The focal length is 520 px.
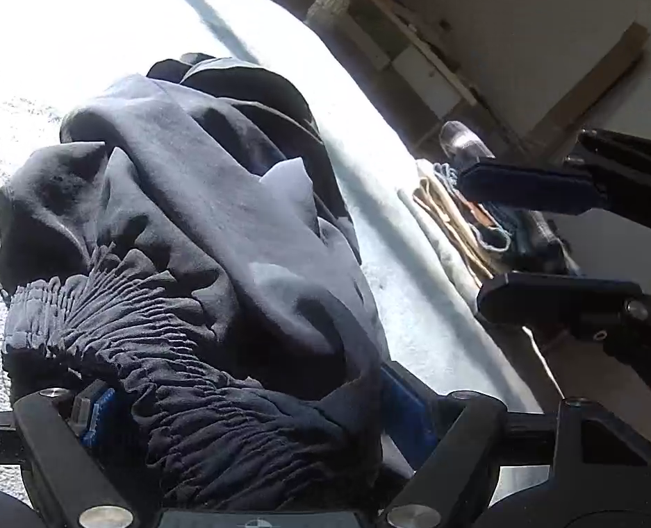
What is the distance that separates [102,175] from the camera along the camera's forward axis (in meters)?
0.20

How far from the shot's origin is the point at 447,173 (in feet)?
2.27

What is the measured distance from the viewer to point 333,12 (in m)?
1.21

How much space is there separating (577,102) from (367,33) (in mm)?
789

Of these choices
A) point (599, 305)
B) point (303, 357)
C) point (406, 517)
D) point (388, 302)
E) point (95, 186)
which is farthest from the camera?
point (388, 302)

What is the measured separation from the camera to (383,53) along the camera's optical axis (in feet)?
5.34

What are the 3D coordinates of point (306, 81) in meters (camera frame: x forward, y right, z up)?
(0.750, -0.025, 0.275)

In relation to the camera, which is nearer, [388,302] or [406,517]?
[406,517]

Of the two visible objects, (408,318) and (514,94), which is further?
(514,94)

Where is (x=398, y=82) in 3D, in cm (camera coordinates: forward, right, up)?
(159.7, 24.6, 58.4)

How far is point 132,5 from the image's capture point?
473 mm

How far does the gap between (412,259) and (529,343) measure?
35.1 centimetres

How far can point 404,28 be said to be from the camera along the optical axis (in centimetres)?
156.8

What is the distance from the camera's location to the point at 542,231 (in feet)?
1.95

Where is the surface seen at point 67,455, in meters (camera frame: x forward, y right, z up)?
(0.070, -0.039, -0.031)

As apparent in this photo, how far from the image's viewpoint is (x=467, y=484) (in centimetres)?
7.1

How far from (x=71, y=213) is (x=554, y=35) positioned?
6.630ft

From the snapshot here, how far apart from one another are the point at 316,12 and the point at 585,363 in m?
1.38

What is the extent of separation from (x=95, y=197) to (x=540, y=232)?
536mm

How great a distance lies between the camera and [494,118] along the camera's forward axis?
5.427 feet

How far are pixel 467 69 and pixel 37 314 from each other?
2.00 m

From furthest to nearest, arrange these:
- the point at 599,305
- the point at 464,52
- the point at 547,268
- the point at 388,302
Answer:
the point at 464,52 → the point at 547,268 → the point at 388,302 → the point at 599,305

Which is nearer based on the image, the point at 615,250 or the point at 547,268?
the point at 547,268
